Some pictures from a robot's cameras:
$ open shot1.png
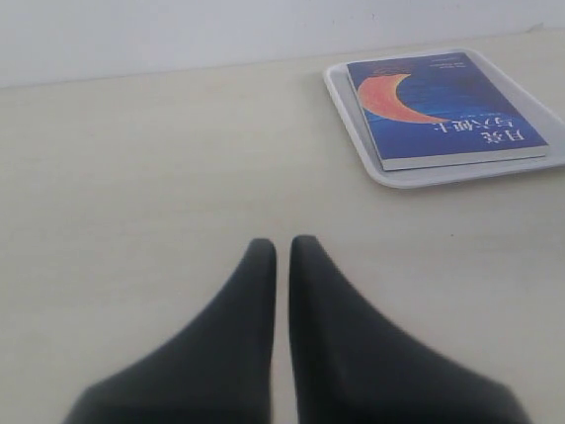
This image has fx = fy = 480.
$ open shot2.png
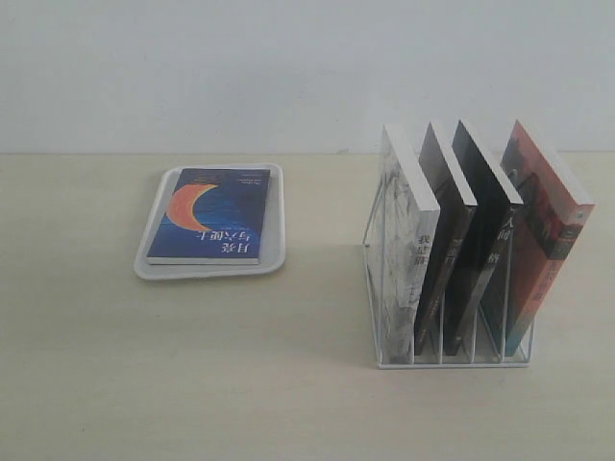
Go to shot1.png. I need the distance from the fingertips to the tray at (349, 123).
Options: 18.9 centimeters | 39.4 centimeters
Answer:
39.4 centimeters
